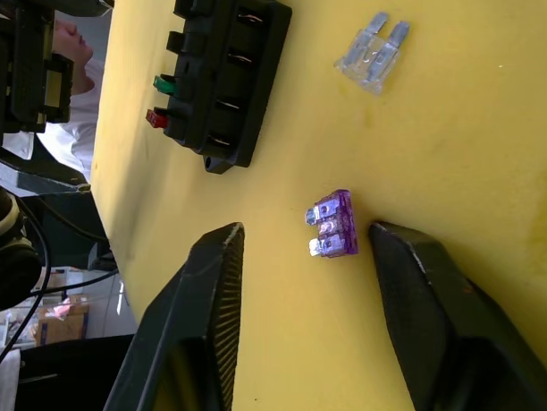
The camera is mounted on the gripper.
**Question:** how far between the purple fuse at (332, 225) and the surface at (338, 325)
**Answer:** 2.9cm

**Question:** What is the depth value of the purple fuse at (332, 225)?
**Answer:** 10.1cm

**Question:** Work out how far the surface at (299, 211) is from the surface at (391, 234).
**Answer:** 4.5cm

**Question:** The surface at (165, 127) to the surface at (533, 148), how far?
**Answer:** 12.4cm

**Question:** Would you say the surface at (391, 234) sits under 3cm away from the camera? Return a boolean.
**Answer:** false

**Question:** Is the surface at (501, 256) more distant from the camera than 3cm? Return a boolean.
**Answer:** true

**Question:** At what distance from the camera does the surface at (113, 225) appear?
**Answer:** 37.7cm

